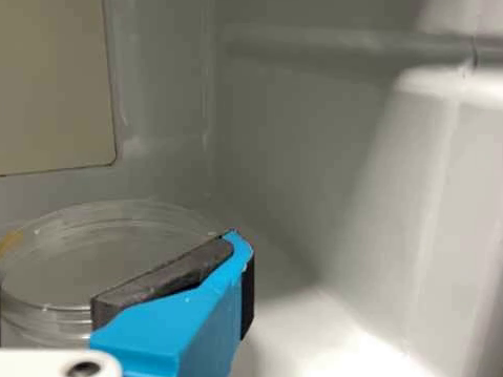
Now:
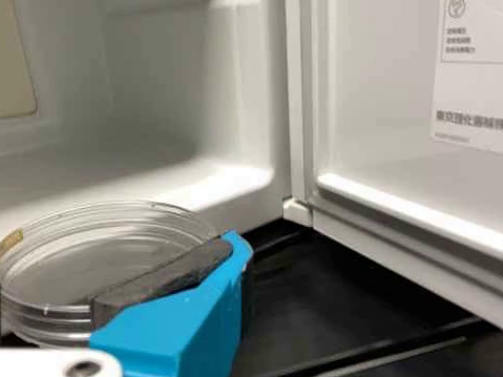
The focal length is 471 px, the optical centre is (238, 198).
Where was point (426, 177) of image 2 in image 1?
out of view
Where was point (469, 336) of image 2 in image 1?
out of view
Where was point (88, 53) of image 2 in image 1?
[192, 95]
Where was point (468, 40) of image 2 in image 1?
out of view
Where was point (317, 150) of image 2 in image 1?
out of view
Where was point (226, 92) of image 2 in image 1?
[397, 229]
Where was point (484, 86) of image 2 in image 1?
out of view
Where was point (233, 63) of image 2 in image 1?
[426, 191]
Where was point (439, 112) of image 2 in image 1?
out of view
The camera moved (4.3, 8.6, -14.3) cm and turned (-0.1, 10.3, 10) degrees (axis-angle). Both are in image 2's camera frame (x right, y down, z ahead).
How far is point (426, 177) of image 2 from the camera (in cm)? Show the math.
Match in image 1: out of view, so can't triangulate
Depth by eye ≈ 23.7 cm
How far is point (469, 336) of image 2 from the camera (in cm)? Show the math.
Match in image 1: out of view, so can't triangulate
Depth by eye ≈ 27.4 cm
